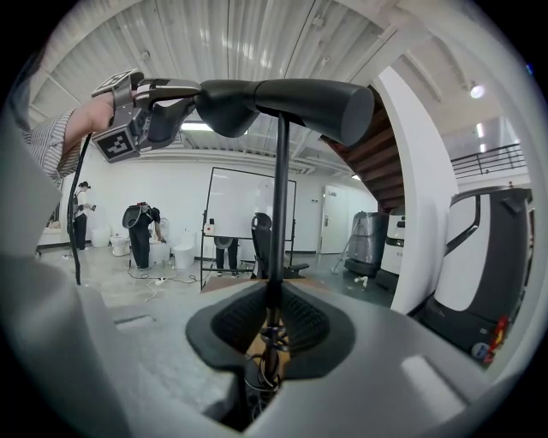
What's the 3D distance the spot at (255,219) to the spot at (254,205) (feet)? 1.1
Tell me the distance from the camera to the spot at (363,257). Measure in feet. 6.1
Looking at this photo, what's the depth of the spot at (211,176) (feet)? 5.1
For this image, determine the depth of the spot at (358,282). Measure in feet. 5.2
